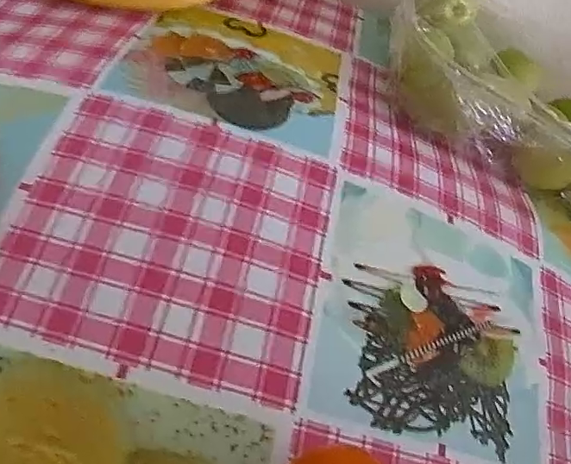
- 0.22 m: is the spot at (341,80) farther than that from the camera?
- yes
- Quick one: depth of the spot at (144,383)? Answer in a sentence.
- In camera coordinates, the spot at (144,383) has a depth of 0.167 m.
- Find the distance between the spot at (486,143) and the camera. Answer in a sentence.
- The z-distance from the camera to the spot at (486,143) is 0.298 m.
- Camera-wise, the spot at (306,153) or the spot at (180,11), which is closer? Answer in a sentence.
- Between the spot at (180,11) and the spot at (306,153), the nearer to the camera turns out to be the spot at (306,153).
